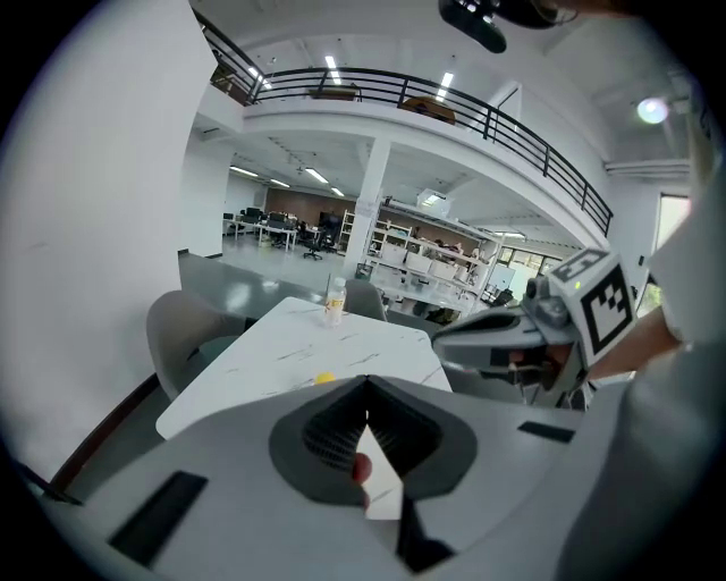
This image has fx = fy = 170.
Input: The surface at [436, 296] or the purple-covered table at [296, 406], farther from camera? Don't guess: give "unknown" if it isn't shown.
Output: unknown
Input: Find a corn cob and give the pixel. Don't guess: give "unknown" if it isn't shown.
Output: unknown
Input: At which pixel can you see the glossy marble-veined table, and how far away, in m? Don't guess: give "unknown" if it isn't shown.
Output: [339, 347], 0.55 m
